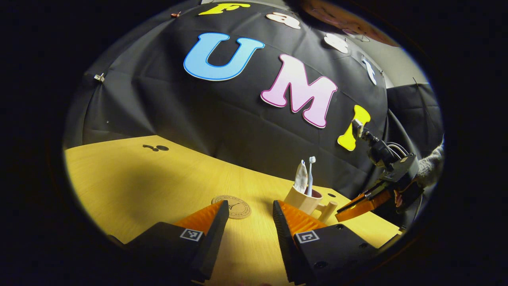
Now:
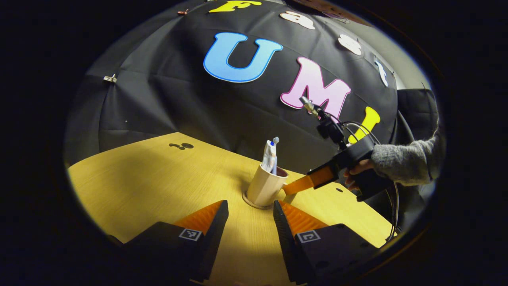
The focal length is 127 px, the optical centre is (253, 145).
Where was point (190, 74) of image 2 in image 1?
[171, 74]
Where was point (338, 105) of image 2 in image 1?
[325, 104]
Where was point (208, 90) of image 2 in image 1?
[186, 90]
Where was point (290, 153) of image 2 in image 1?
[272, 156]
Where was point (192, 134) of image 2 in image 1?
[169, 137]
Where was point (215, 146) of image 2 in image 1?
[193, 150]
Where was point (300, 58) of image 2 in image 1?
[282, 55]
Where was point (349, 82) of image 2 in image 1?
[335, 79]
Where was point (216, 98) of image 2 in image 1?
[193, 98]
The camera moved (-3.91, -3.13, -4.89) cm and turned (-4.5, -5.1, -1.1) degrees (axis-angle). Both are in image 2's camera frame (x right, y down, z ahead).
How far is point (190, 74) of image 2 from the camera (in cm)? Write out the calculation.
Same point in image 1: (171, 74)
Lens distortion: too large to triangulate
Estimated depth ≈ 44.4 cm
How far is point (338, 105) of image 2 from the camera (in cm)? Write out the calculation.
Same point in image 1: (325, 104)
Lens distortion: too large to triangulate
Estimated depth ≈ 52.2 cm
